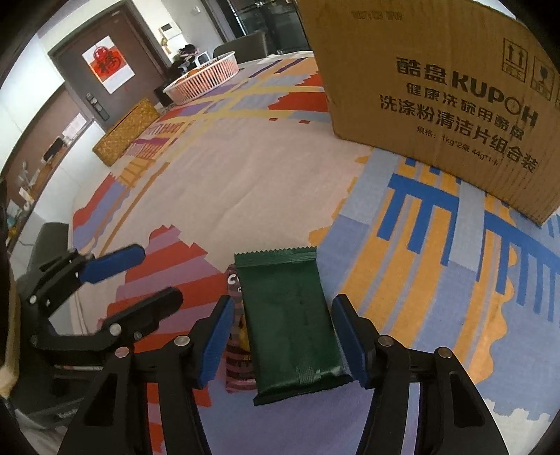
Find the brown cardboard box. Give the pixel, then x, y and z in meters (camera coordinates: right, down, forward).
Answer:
[438, 87], at (0.099, -0.099, 0.084)

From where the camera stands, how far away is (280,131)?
0.235 m

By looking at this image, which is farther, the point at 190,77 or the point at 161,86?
the point at 161,86

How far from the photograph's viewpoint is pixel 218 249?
0.175 m

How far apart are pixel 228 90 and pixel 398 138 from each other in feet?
1.476

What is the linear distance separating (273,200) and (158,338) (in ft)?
0.521

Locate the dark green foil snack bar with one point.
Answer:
(291,322)

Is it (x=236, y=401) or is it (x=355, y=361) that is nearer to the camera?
(x=355, y=361)

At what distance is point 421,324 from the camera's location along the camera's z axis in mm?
101

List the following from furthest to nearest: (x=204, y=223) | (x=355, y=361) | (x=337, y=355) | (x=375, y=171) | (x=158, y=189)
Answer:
(x=158, y=189), (x=204, y=223), (x=375, y=171), (x=337, y=355), (x=355, y=361)

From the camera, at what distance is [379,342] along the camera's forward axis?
7.3 cm

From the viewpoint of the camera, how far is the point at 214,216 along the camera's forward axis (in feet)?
0.647

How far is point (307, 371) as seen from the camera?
95mm

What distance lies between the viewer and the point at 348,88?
13.4cm

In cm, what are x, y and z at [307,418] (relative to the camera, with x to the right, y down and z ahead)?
(1.4, 10.4, 9.4)

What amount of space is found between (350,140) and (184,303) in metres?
0.213

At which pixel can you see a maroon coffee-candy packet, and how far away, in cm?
(238, 353), 11.8 cm

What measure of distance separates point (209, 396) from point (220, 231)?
0.136 metres

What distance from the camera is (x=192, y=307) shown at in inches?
6.14

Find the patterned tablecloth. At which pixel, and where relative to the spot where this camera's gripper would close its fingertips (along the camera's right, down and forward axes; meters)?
(245, 182), offset (-0.039, -0.095, 0.077)

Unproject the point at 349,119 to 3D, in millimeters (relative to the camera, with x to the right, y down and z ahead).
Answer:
(59, -109, 164)
